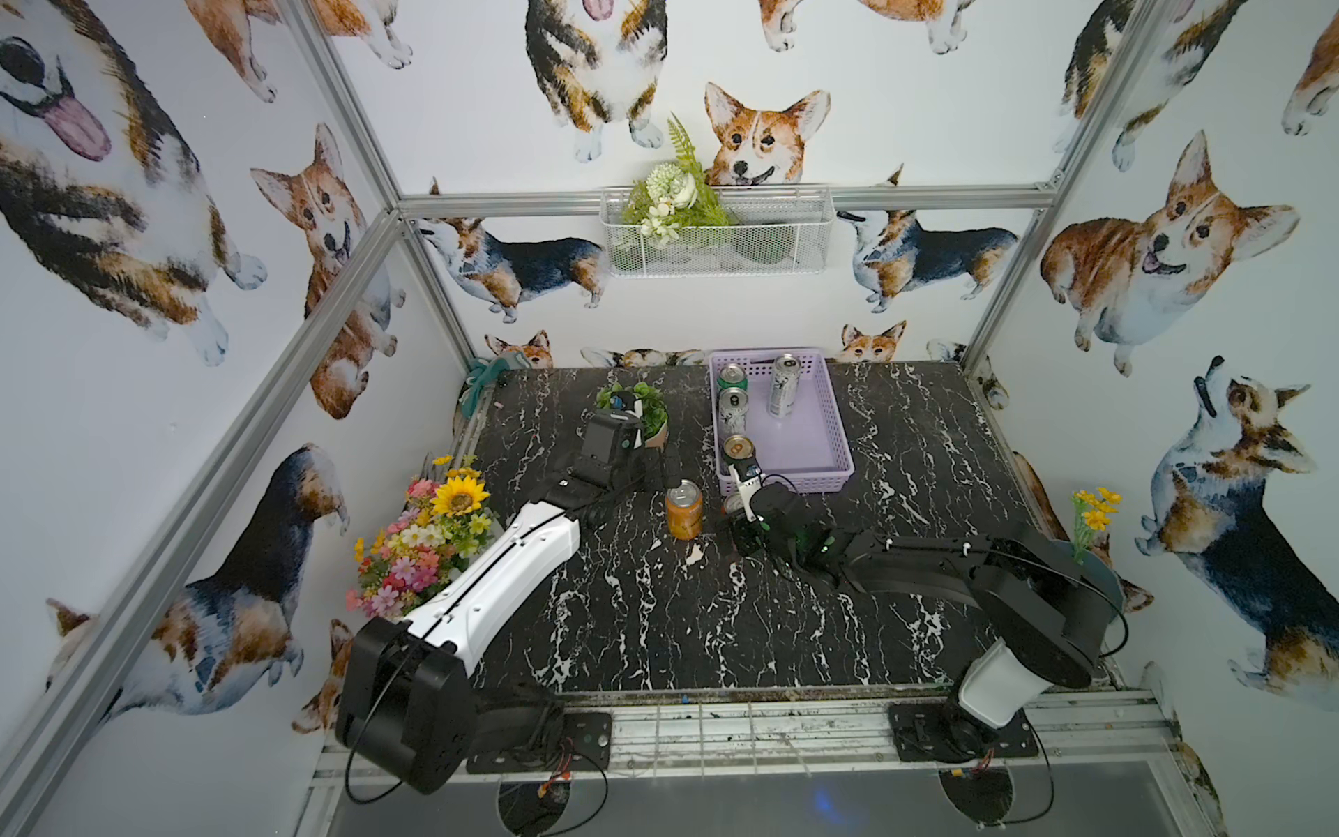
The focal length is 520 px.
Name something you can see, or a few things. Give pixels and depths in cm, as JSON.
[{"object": "green soda can", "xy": [731, 374], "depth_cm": 107.4}]
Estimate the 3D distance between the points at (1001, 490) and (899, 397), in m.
0.284
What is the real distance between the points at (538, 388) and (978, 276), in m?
1.001
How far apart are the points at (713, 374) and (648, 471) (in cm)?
41.6
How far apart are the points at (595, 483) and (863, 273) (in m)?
0.759
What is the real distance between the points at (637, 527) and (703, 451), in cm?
21.4
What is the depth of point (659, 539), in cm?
96.4
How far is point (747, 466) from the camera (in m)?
0.784
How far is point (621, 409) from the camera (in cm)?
74.2
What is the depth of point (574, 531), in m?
0.554
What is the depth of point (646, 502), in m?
1.013
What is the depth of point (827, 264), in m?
0.960
